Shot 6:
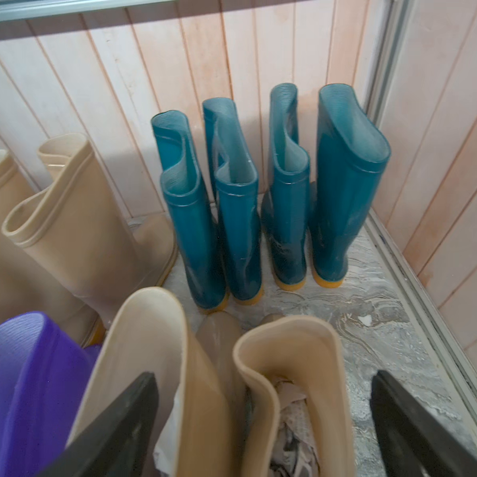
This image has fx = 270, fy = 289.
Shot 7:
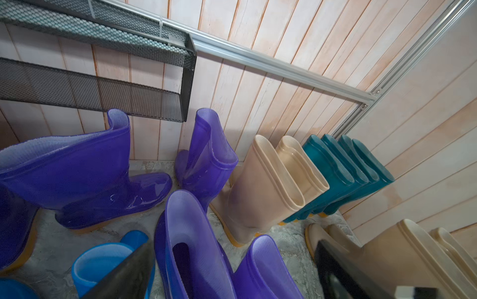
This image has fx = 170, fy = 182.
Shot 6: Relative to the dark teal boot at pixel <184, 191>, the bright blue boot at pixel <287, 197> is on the right in the image.
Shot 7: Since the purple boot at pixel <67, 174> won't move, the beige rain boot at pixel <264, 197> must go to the left in the image to meet it.
